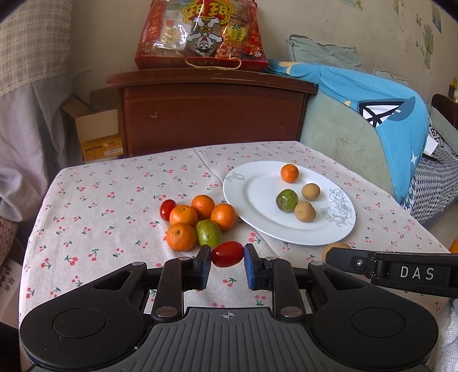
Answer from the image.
1. If a point cloud filter discards everything nearer than a cutoff distance, which of the orange fruit @ (180, 235) or the red cherry tomato @ (228, 253) could survive while the other is cut?
The orange fruit
2. Horizontally speaking, is the orange fruit @ (180, 235) between the green fruit @ (286, 200) and the left edge of the image?
Yes
3. If the orange fruit @ (180, 235) is struck on the side facing away from the green fruit @ (286, 200), which way does it get knocked from the camera's view, right or left?
Right
4. Would the orange fruit @ (180, 235) lead if the orange fruit @ (180, 235) and the red cherry tomato @ (228, 253) got reeled in toward the camera together?
No
